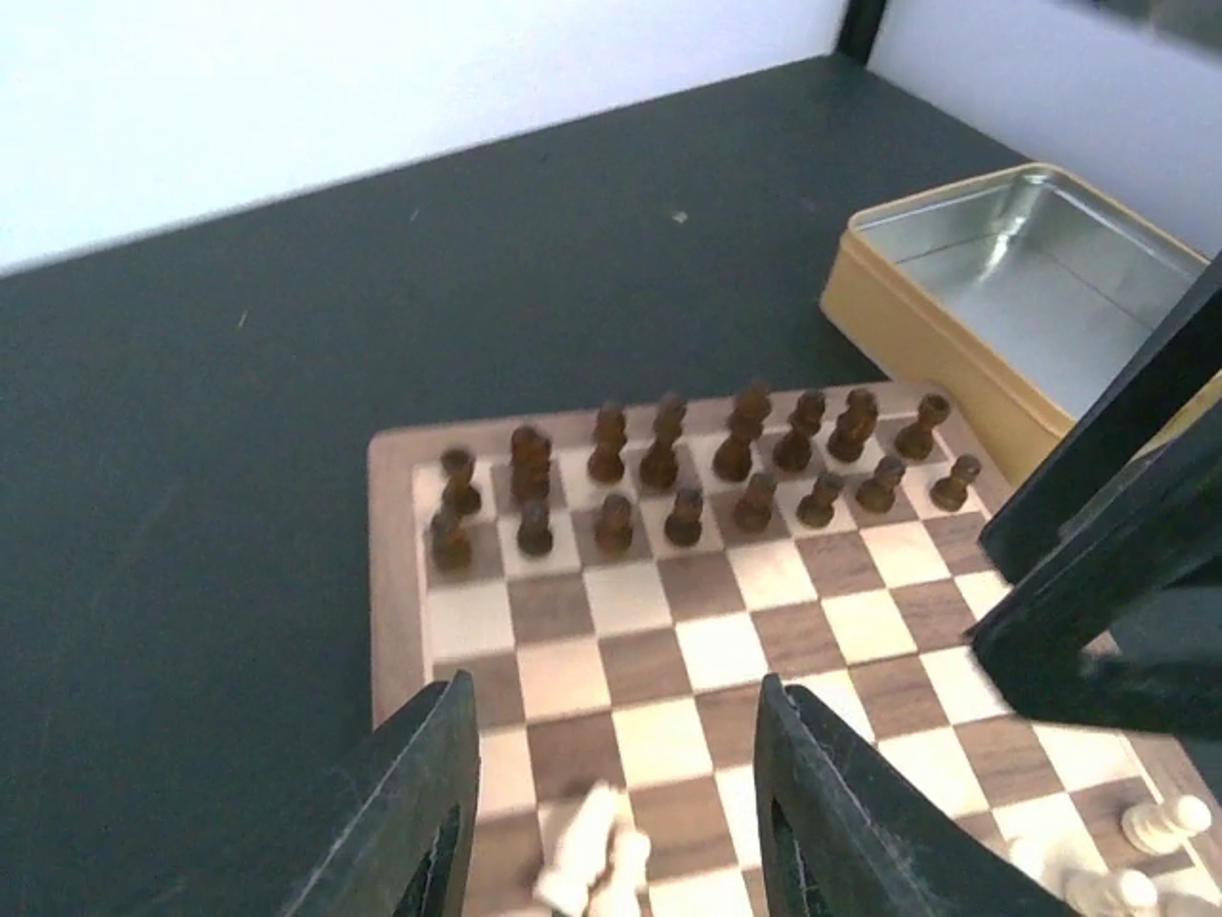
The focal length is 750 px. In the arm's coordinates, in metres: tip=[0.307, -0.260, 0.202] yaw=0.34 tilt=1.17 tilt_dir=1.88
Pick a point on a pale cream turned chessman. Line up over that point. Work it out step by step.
Pale cream turned chessman: pixel (1156, 830)
Spot straight below the gripper: below the picture
Gap right in the picture ~ 0.191 m
Gap up in the picture ~ 0.035 m
Picture right, in the arm's axes = (cos(yaw), sin(yaw)) = (cos(0.34), sin(0.34)) = (0.943, 0.333)
Picture up, in the arm's axes = (-sin(yaw), cos(yaw)) = (-0.333, 0.943)
Move = gap right * picture right + gap up * picture up = 0.191 * (0.943, 0.333) + 0.035 * (-0.333, 0.943) = (0.168, 0.097) m
Goal = tip + move = (0.307, -0.260) + (0.168, 0.097) = (0.475, -0.163) m
Length of the move = sqrt(0.168**2 + 0.097**2) = 0.194 m
Lined up before moving (within 0.02 m)? 0.194 >= 0.02, so no
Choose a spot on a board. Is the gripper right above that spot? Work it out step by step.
Board: pixel (617, 669)
Spot straight below the gripper: below the picture
Gap right in the picture ~ 0.012 m
Gap up in the picture ~ 0.087 m
Picture right, in the arm's axes = (cos(yaw), sin(yaw)) = (cos(0.34), sin(0.34)) = (0.943, 0.333)
Picture up, in the arm's axes = (-sin(yaw), cos(yaw)) = (-0.333, 0.943)
Move = gap right * picture right + gap up * picture up = 0.012 * (0.943, 0.333) + 0.087 * (-0.333, 0.943) = (-0.018, 0.086) m
Goal = tip + move = (0.307, -0.260) + (-0.018, 0.086) = (0.289, -0.174) m
Length of the move = sqrt((-0.018)**2 + 0.086**2) = 0.088 m
Lined up (within 0.02 m)? 0.088 >= 0.02, so no
